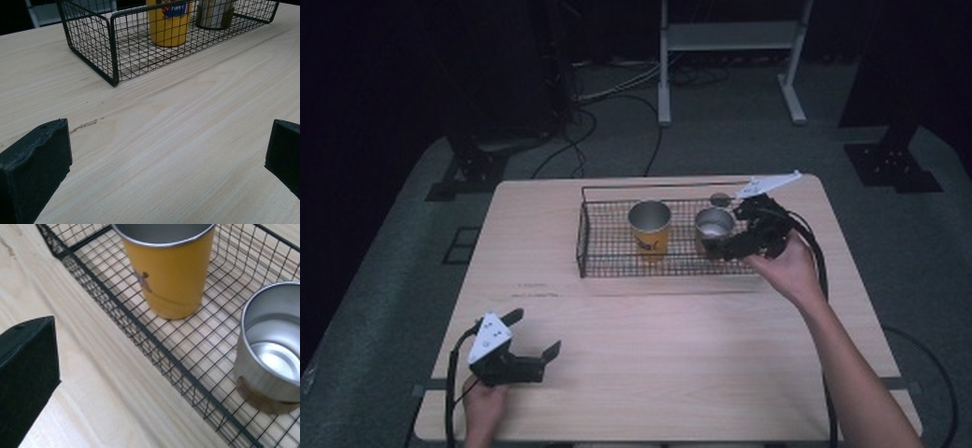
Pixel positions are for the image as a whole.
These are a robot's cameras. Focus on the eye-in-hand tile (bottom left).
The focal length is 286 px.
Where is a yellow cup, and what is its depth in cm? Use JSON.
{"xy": [170, 246], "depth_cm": 19.1}
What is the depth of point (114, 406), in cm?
24.8
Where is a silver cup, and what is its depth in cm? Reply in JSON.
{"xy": [288, 342], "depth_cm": 25.2}
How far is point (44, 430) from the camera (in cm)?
24.0
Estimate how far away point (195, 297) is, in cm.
26.9
